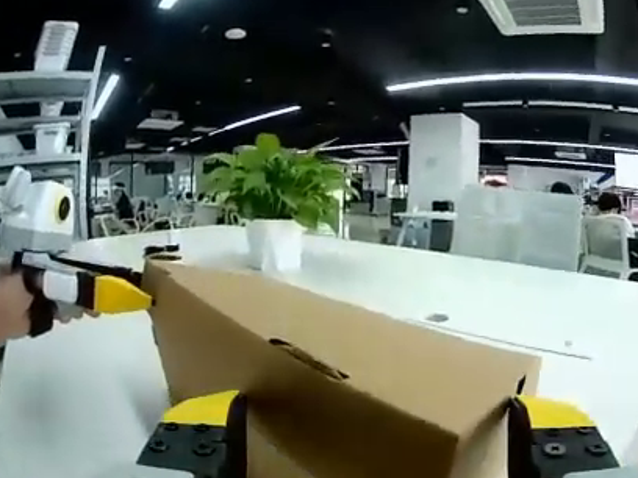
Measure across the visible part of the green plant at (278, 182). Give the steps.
Physical span ≈ 16.7 cm
Opposite edges: (273, 218), (284, 148)
Apparent span = √((284 - 273)² + (218 - 148)²) = 71 px
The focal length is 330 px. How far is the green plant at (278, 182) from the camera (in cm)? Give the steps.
Depth = focal length × physical span / apparent span = 330 × 16.7 / 71 = 77.6 cm
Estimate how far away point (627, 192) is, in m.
2.465
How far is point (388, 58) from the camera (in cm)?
328.9
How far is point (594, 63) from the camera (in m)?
2.460
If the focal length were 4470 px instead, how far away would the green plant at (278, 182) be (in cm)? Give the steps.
Depth = focal length × physical span / apparent span = 4470 × 16.7 / 71 = 1051.4 cm
